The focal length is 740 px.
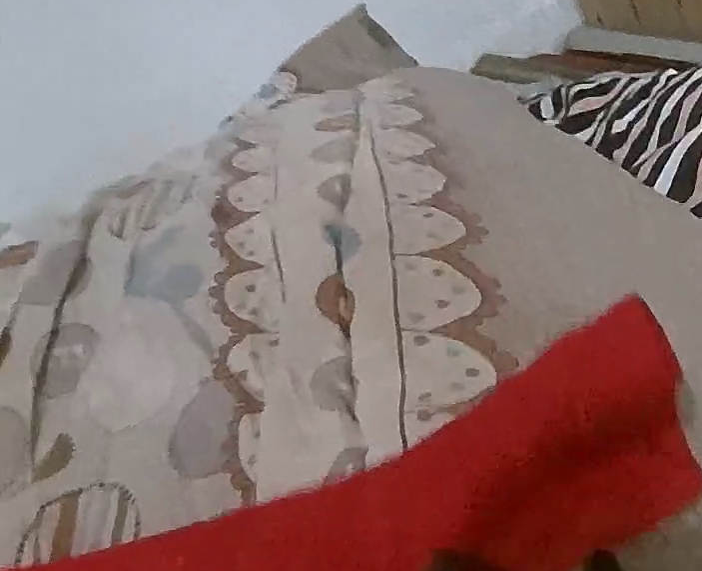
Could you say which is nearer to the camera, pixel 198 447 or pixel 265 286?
pixel 198 447

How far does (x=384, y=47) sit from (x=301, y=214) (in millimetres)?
689

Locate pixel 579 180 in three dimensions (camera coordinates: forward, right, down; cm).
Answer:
(36.0, 11.2, -5.4)

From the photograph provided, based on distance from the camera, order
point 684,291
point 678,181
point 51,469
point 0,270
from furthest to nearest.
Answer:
point 0,270 → point 678,181 → point 51,469 → point 684,291

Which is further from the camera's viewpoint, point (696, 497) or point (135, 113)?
point (135, 113)

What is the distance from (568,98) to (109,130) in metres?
0.869

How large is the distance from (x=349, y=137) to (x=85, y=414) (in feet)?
0.759

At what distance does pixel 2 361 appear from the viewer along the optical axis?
0.448 meters

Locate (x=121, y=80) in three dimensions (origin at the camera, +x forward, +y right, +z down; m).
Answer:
(1.215, -0.405, -0.354)

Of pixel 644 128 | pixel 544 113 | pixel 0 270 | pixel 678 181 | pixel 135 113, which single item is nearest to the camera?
pixel 678 181

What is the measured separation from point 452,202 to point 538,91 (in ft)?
1.486

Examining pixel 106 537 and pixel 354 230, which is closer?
pixel 106 537

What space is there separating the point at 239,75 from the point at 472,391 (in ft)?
3.546

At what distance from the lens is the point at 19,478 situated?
0.365m

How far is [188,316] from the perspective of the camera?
1.274 feet

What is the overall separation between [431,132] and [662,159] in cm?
14.4

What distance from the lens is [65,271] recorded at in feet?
1.659

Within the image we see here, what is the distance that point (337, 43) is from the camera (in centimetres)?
101.0

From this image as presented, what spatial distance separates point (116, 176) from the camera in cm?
126.8

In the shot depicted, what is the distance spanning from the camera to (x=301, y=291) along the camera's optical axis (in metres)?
0.358

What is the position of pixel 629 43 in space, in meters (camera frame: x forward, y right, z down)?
(0.985, 0.381, -0.359)

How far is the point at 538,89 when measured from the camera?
789 mm

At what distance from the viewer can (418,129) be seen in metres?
0.455
